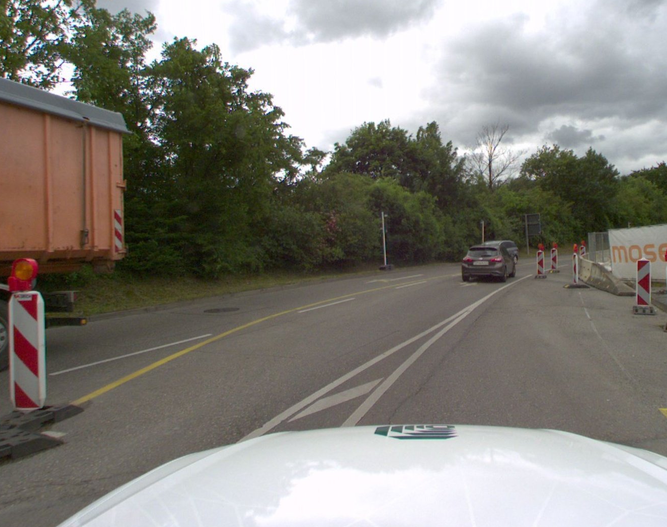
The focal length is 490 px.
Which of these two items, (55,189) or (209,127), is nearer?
(55,189)

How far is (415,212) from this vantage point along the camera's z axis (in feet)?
91.7

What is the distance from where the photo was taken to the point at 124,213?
8969mm

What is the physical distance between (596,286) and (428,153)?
2455 cm

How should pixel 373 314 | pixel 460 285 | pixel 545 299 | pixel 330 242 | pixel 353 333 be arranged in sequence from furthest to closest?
pixel 330 242, pixel 460 285, pixel 545 299, pixel 373 314, pixel 353 333

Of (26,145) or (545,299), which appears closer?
(26,145)

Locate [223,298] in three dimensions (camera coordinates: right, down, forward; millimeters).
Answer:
(-3154, 998, 15359)

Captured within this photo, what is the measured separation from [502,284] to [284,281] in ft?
28.3

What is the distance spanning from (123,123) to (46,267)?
258 cm

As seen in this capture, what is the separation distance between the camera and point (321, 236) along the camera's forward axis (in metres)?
23.0

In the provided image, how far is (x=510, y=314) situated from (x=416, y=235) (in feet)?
59.1

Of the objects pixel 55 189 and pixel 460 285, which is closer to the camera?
pixel 55 189

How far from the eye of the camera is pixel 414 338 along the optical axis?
7.94m

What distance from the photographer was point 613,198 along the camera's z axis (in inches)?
1982

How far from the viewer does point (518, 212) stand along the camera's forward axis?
43342 mm

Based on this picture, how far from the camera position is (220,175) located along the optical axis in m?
18.5

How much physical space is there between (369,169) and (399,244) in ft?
30.7

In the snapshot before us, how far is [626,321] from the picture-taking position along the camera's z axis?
8.97 meters

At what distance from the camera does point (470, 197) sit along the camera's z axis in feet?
118

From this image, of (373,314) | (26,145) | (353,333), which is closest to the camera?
(26,145)

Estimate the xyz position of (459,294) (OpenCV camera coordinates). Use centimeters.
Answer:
(399, 96, 1499)

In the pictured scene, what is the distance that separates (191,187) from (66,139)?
28.3ft

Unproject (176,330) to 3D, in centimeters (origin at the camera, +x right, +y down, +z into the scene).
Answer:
(-288, 124, 999)
